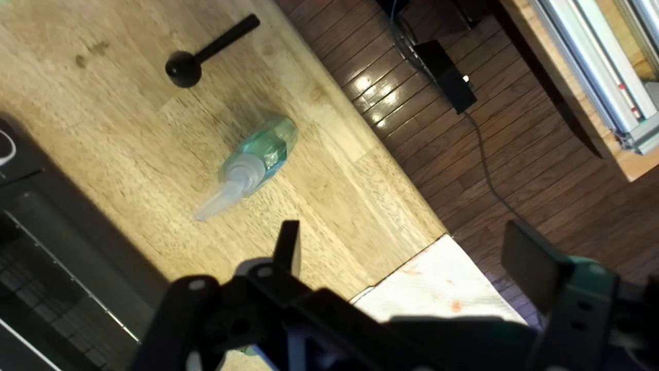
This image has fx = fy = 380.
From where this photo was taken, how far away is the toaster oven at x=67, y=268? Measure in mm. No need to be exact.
386
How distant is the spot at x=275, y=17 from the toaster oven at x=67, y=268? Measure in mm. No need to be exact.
334
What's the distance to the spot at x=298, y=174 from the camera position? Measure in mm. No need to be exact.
439
